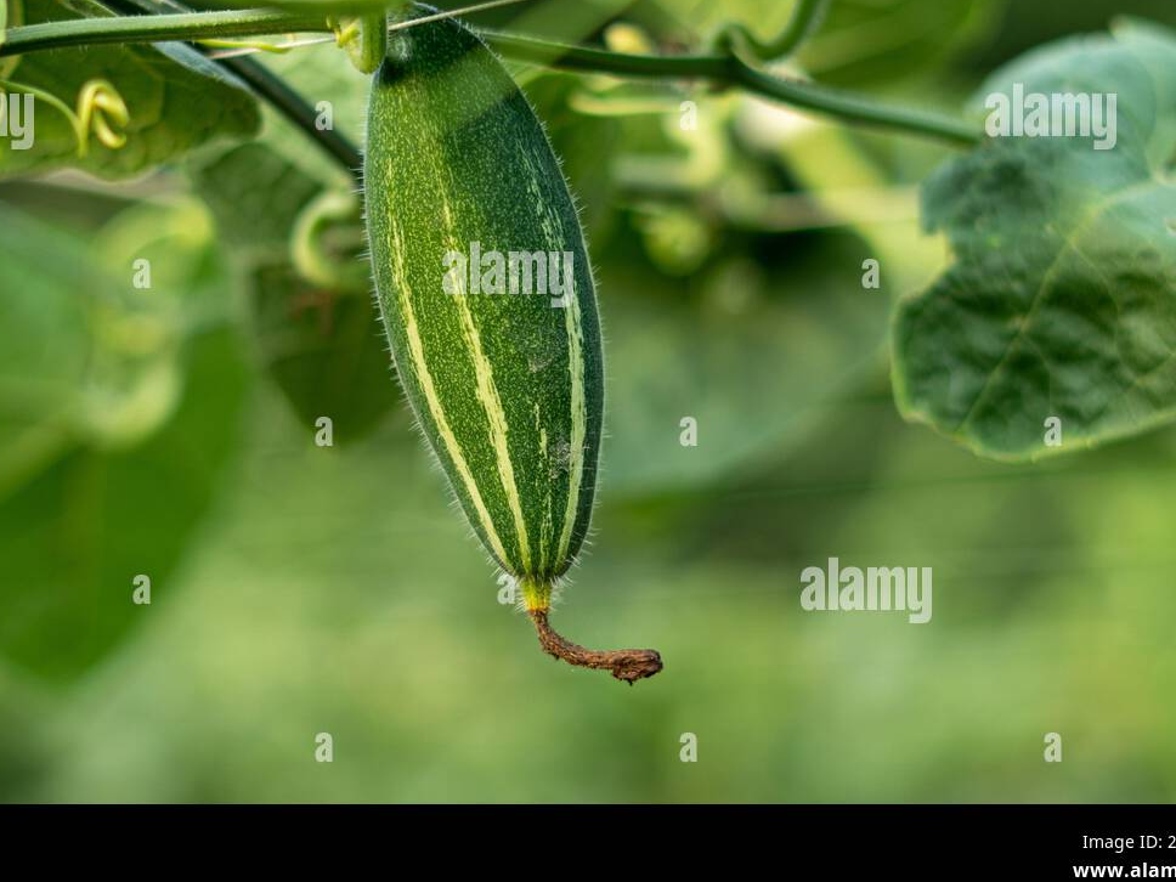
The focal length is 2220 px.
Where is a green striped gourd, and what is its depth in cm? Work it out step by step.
Position in the image: (487, 306)
Endpoints: (422, 26), (572, 661)
Size in pixels = sqrt((572 - 422)^2 + (661 - 26)^2) = 652 px
True size: about 8.1 cm
Depth = focal length * true size / size in pixels = 2220 * 8.1 / 652 = 27.6 cm
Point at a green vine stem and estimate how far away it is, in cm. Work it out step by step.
Position in the image: (742, 82)
Endpoints: (481, 34), (983, 134)
Size in pixels = sqrt((983 - 481)^2 + (134 - 34)^2) = 512 px
True size: about 7.8 cm
Depth = focal length * true size / size in pixels = 2220 * 7.8 / 512 = 33.8 cm
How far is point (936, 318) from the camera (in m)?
0.342
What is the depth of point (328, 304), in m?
0.406
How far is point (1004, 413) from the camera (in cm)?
33.6
